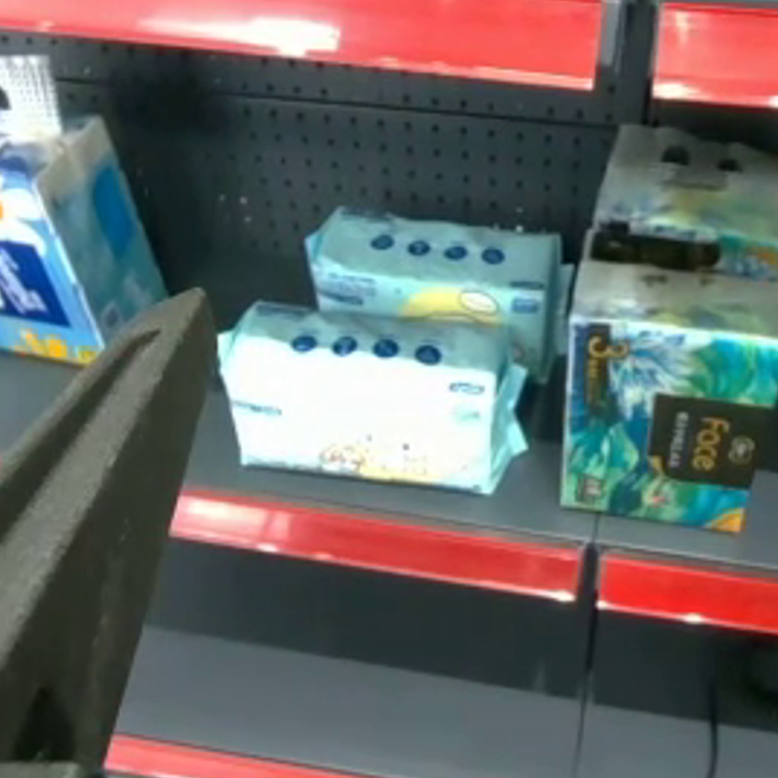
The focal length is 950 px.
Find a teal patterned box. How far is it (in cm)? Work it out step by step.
Position in the image: (677, 355)
Opposite edges: (569, 373), (772, 409)
Size in pixels = √((772 − 569)² + (409 − 373)²) = 206 px
True size ≈ 13.0 cm
Distance from the camera = focal length × true size ÷ size in pixels = 950 × 13.0 ÷ 206 = 60.0 cm
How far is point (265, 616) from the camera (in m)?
1.039
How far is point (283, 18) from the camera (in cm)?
43.5
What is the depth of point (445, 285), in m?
0.752
